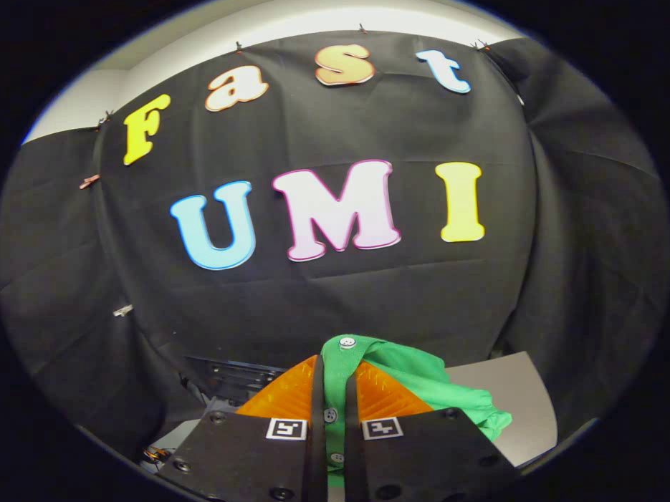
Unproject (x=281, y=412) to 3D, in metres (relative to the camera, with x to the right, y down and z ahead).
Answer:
(-0.022, 0.075, 0.072)

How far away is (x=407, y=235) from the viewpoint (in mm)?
719

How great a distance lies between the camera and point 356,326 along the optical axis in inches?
31.83

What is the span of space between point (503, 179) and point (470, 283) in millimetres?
445

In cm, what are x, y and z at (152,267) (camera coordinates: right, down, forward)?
(-76.0, 6.6, 76.3)

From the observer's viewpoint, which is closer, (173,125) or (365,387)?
(365,387)

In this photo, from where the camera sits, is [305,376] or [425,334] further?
[425,334]

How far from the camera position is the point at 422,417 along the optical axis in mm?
59

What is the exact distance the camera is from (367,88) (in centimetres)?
57.7

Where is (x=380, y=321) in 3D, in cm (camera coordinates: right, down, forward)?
(16.6, 29.3, 80.2)

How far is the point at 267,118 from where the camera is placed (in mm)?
619

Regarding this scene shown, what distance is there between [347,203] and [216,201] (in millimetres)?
429

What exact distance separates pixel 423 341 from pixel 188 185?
110.8 centimetres

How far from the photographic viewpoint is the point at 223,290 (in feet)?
2.57

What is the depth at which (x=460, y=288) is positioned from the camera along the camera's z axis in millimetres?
753

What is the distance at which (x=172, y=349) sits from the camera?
0.89m

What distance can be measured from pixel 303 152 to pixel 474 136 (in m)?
0.57

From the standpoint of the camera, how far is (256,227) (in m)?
0.72

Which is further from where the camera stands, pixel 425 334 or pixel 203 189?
pixel 425 334

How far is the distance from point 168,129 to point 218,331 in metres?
0.97

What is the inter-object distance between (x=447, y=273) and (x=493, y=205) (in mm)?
318
